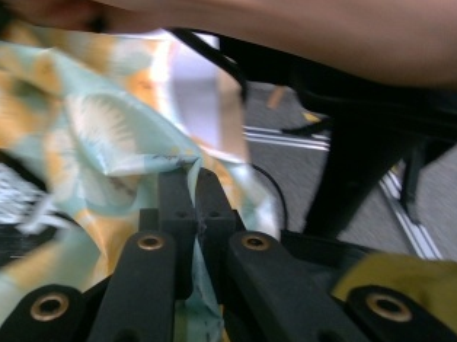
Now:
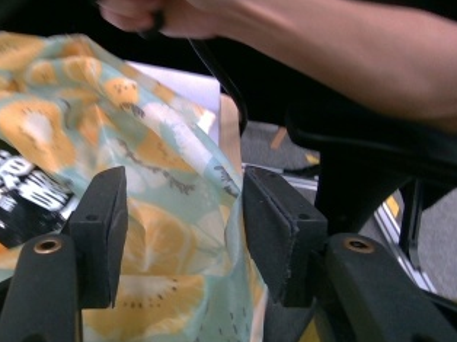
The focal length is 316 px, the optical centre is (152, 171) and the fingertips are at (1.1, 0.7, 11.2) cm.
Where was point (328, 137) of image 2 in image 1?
[340, 98]
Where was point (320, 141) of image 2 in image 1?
[333, 102]
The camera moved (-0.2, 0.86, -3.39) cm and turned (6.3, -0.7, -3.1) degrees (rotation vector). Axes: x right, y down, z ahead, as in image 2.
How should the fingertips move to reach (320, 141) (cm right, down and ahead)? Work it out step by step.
Match in image 1: (333, 102)
Lens distortion: small
Without the rotation = (333, 102) rotated by (-6.3, 0.7, 3.1) degrees = (338, 147)
Parallax in x = 338 - 320 = 18 px
Pixels from centre = 338 - 152 = 186 px
Depth = (focal length * move right - pixels from centre * move ahead) / parallax = (316 * (-0.2) - 186 * (-3.39)) / 18 = (-63.2 - (-630.54)) / 18 = 567.34 / 18 = 31.5 cm
Right of the camera = (x - centre x) * depth / focal length = (320 - 152) * 31.5 / 316 = 16.7 cm
Down from the camera = (y - centre y) * depth / focal length = (141 - 171) * 31.5 / 316 = -3.0 cm
From the fingertips = (right, down, depth) - fingertips = (16.7, -3.0, 31.5) - (1.1, 0.7, 11.2) = (15.6, -3.7, 20.3) cm
Between the fingers? no
